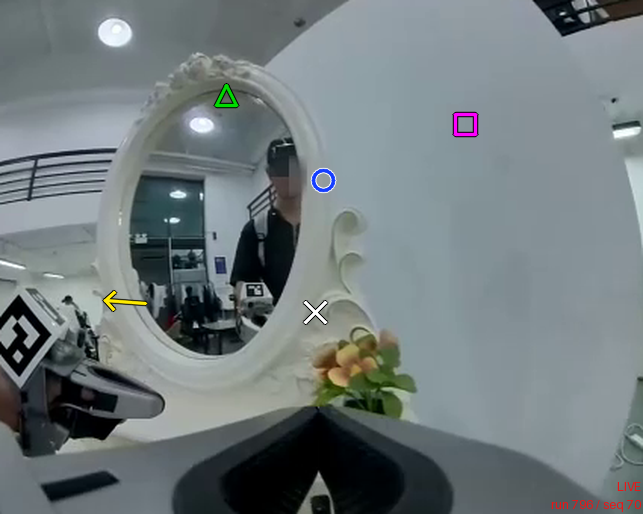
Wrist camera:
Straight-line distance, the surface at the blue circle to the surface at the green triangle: 344 mm.
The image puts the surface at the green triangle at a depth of 454 mm.
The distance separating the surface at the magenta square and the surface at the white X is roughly 472 mm.
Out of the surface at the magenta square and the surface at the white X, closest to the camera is the surface at the white X.
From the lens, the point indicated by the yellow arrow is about 400 mm away.
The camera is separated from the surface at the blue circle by 350 mm.
